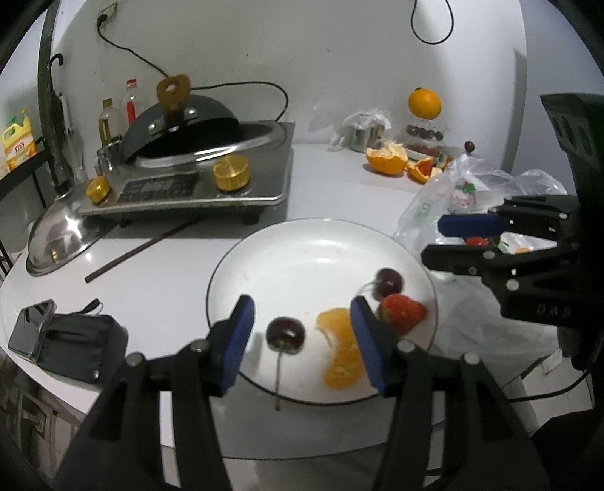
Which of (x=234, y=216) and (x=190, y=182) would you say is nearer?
(x=190, y=182)

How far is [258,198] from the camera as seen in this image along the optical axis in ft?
0.745

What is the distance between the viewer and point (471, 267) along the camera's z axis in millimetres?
106

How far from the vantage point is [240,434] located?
109mm

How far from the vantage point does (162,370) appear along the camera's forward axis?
0.066 m

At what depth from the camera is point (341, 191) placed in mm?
382

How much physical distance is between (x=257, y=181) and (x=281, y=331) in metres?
0.160

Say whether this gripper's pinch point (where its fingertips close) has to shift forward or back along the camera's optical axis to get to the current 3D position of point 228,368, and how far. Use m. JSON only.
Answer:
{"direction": "back", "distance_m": 0.055}

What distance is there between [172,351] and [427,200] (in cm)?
33.1

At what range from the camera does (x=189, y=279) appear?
0.221m

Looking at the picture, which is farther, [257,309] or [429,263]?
[257,309]

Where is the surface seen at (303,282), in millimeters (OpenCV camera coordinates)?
(3, 36, 212)

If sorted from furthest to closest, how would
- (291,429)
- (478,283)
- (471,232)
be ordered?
(478,283) > (471,232) > (291,429)

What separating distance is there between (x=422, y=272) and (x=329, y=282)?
0.285 ft

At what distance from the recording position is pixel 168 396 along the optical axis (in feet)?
0.403

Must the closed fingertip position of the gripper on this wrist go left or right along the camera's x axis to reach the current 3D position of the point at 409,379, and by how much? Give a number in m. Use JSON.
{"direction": "right", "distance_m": 0.035}

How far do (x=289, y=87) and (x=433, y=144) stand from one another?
43.1cm

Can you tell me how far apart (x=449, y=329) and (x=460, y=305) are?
1.40 inches

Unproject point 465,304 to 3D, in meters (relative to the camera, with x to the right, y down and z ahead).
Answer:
(0.168, 0.062, 0.185)

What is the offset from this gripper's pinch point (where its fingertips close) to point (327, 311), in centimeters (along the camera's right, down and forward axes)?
(2.1, 1.6, 3.8)

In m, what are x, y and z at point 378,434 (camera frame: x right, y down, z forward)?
(0.052, 0.127, 0.108)

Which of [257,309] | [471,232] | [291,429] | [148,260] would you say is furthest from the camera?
[148,260]

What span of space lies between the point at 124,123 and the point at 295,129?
1.724 feet

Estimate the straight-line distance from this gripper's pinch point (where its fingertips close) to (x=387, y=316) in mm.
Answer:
69

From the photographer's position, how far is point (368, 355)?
0.086 metres

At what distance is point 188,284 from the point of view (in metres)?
0.215

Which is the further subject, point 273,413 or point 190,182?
point 190,182
